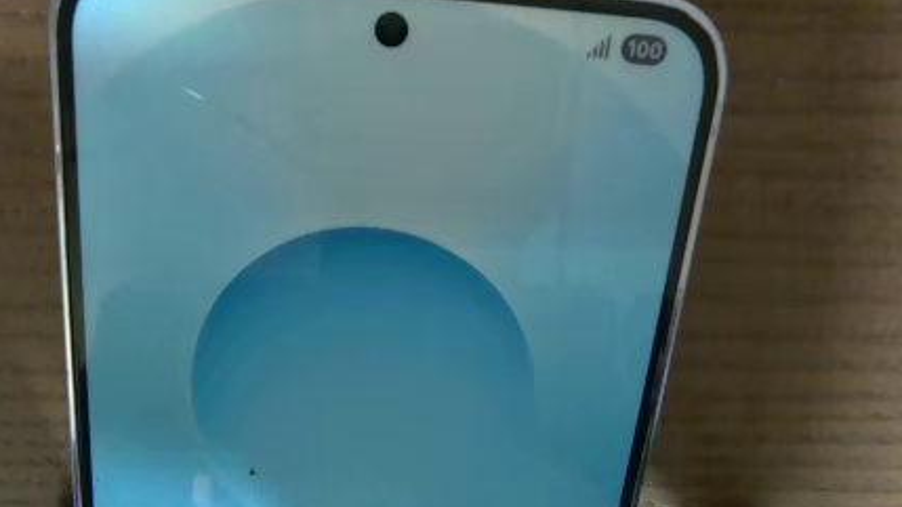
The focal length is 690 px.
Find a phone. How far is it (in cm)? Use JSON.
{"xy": [383, 150], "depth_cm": 7.3}
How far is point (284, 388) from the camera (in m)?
0.081
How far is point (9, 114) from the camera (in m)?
0.078
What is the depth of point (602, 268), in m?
0.078
